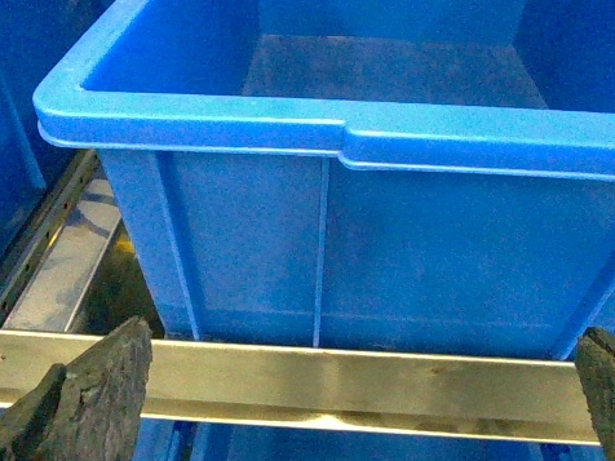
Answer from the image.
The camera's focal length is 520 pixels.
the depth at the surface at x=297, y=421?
29.2 cm
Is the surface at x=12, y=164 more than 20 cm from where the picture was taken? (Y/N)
Y
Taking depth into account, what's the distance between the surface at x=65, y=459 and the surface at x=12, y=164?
32.5 cm
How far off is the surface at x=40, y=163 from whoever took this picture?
37.4 cm
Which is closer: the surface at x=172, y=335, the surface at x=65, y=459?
the surface at x=65, y=459
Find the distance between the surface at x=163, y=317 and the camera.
27.3 cm
